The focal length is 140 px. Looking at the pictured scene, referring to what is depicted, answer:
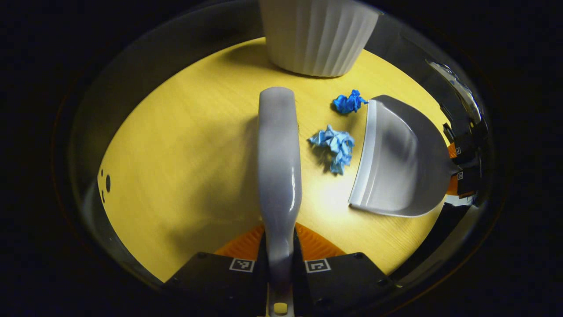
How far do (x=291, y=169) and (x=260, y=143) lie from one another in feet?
0.119

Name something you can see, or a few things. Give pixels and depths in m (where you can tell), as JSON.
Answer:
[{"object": "light blue scrap", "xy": [334, 147], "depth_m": 0.158}, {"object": "smaller dark blue scrap", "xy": [349, 102], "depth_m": 0.173}, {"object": "grey broom", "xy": [278, 175], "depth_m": 0.109}, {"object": "white ribbed garbage bin", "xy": [317, 35]}]

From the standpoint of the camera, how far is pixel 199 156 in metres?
0.171

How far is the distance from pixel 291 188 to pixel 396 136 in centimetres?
22.4

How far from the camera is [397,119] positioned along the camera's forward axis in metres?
0.194

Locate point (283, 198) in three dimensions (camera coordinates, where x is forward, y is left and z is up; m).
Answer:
(0.105, -0.002, -0.033)

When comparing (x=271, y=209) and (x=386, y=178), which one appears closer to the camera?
(x=271, y=209)

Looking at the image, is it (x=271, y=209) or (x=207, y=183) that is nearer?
(x=271, y=209)

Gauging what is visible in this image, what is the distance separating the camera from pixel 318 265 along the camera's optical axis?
6.2 cm

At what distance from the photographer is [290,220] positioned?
0.105 metres

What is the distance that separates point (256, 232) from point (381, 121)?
26.2 centimetres

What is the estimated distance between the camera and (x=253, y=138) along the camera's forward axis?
18.3 centimetres

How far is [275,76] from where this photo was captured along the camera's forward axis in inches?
8.83

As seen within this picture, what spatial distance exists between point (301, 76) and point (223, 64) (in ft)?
0.645

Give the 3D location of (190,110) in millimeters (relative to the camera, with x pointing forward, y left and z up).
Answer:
(195, 159, 101)

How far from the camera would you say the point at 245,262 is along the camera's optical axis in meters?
0.065

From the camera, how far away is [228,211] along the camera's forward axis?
15.3 centimetres

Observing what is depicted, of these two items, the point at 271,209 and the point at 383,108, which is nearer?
the point at 271,209
